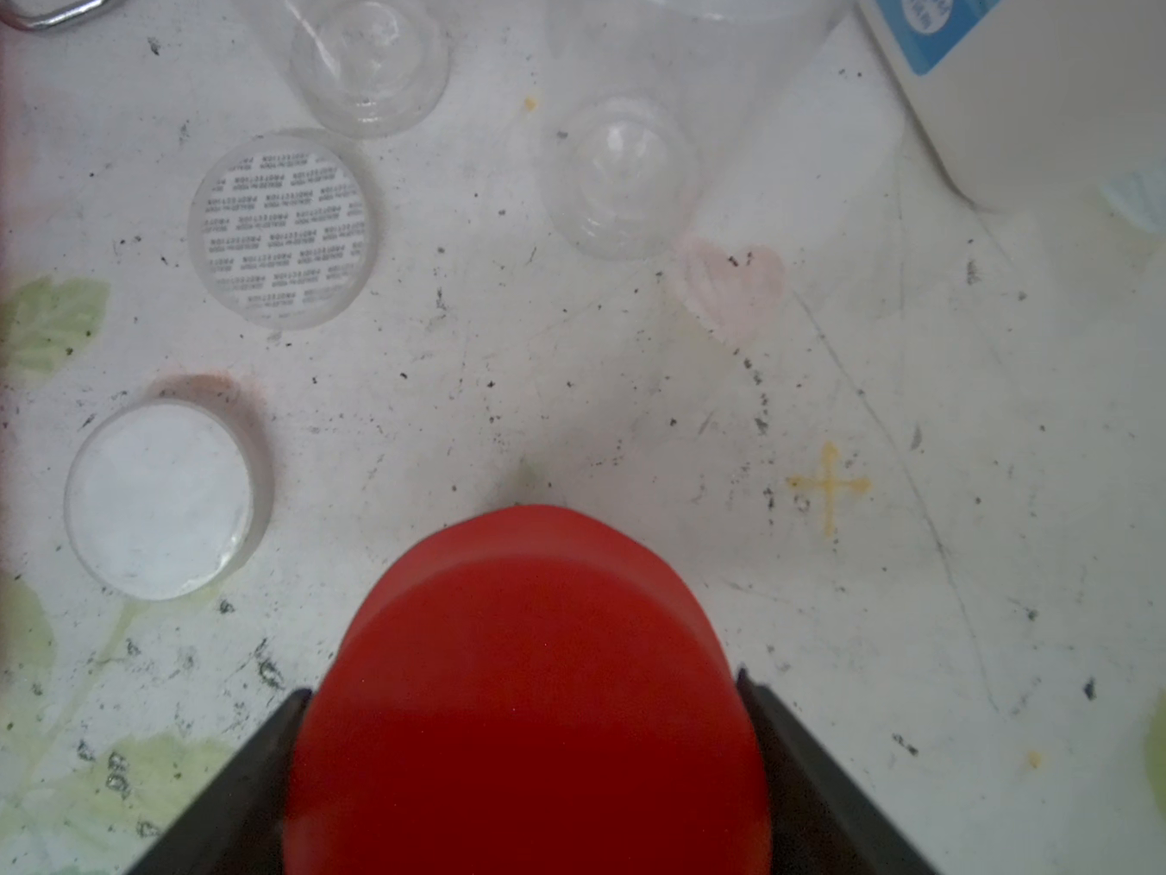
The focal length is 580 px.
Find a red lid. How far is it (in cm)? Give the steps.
Location: (530, 729)
Endpoints: (318, 690), (735, 690)
Apparent size = 735 - 318 = 417 px
Actual size ≈ 5.5 cm
Distance = focal length × actual size / apparent size = 580 × 5.5 / 417 = 7.6 cm
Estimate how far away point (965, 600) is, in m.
0.18
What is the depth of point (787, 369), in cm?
18.5
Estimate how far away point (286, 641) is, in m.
0.17
